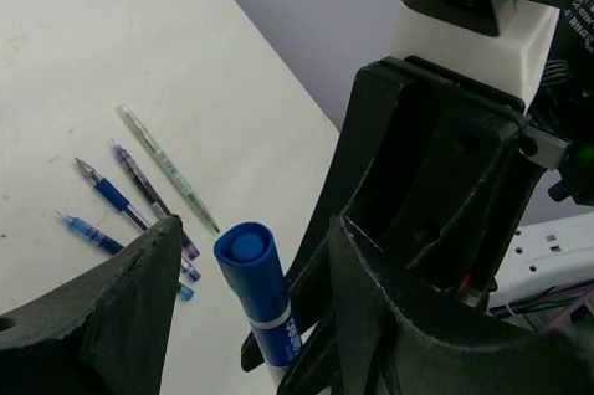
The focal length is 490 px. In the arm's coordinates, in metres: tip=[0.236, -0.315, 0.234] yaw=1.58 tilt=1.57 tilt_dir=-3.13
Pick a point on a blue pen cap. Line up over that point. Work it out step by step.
Blue pen cap: pixel (246, 252)
Spot straight below the gripper: (3, 383)
Gap right in the image ≈ -0.008 m (measured parallel to the ground, though from here the point appears right of the landing spot)
Gap up in the image ≈ -0.015 m (measured parallel to the ground, though from here the point appears above the landing spot)
Image right, in the arm's axes = (cos(yaw), sin(yaw)) = (cos(1.58), sin(1.58)) = (-0.009, 1.000)
Image up, in the arm's axes = (-sin(yaw), cos(yaw)) = (-1.000, -0.009)
Move = gap right × image right + gap up × image up = -0.008 × (-0.009, 1.000) + (-0.015) × (-1.000, -0.009) = (0.015, -0.008) m
Goal = tip + move = (0.236, -0.315) + (0.015, -0.008) = (0.251, -0.323) m
Length of the move = √(0.015² + (-0.008)²) = 0.017 m
Already lined up (within 0.02 m)? 0.017 < 0.02, so yes
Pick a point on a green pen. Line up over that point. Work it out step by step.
Green pen: pixel (141, 132)
Spot straight below the gripper: (3, 383)
Gap right in the image ≈ 0.040 m
Gap up in the image ≈ 0.220 m
Image right, in the arm's axes = (cos(yaw), sin(yaw)) = (cos(1.58), sin(1.58)) = (-0.009, 1.000)
Image up, in the arm's axes = (-sin(yaw), cos(yaw)) = (-1.000, -0.009)
Move = gap right × image right + gap up × image up = 0.040 × (-0.009, 1.000) + 0.220 × (-1.000, -0.009) = (-0.220, 0.038) m
Goal = tip + move = (0.236, -0.315) + (-0.220, 0.038) = (0.016, -0.277) m
Length of the move = √((-0.220)² + 0.038²) = 0.223 m
Already lined up (within 0.02 m)? 0.223 ≥ 0.02, so no
